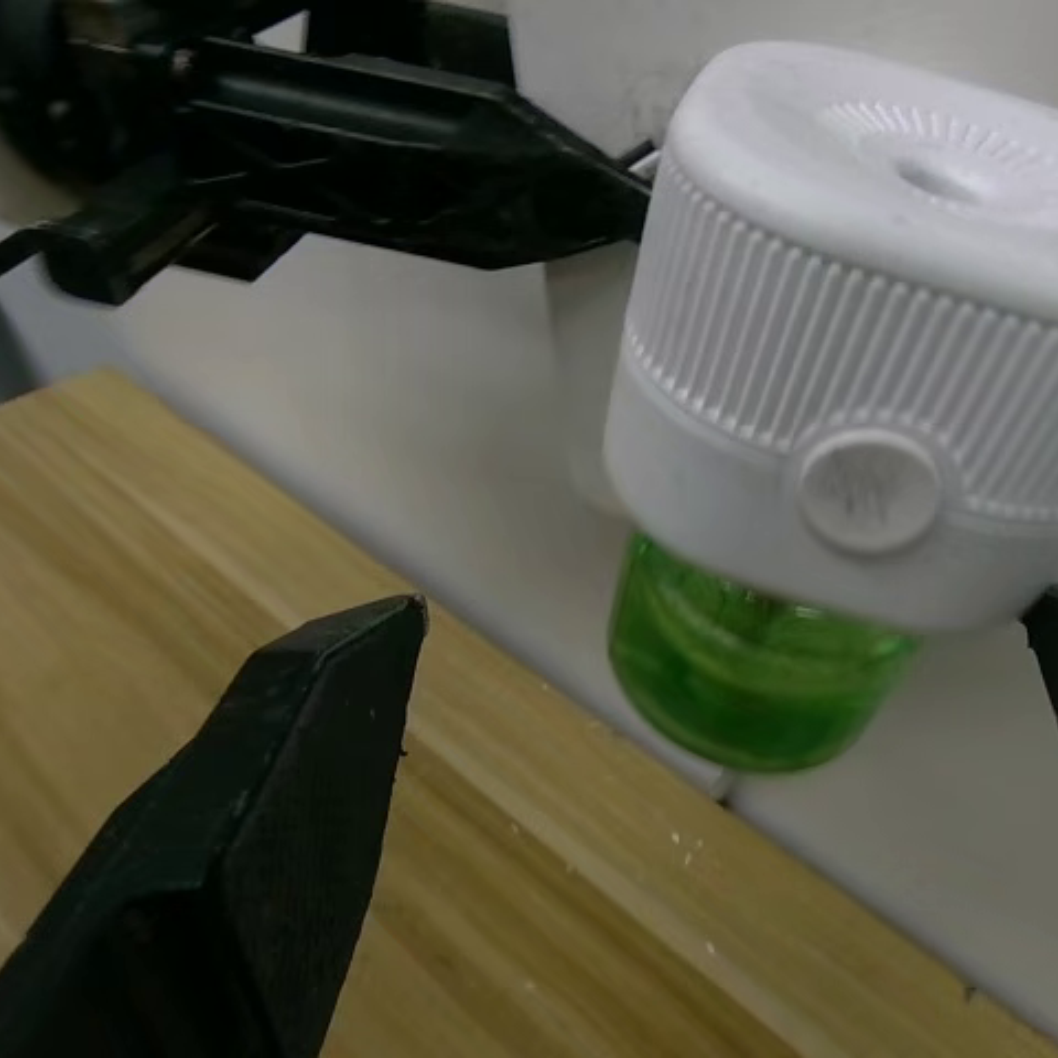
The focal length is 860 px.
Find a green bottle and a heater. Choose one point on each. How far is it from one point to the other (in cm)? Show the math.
Green bottle: at (754, 660), depth ≈ 11.4 cm
Heater: at (920, 331), depth ≈ 7.1 cm
Offset across the image ≈ 3.5 cm
Depth offset = 11.4 − 7.1 = 4.3 cm
Distance = √(offset across the image² + depth offset²) = √(3.5² + 4.3²) = 5.5 cm
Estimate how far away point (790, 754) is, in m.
0.126
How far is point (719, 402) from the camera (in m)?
0.080
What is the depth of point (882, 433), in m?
0.076
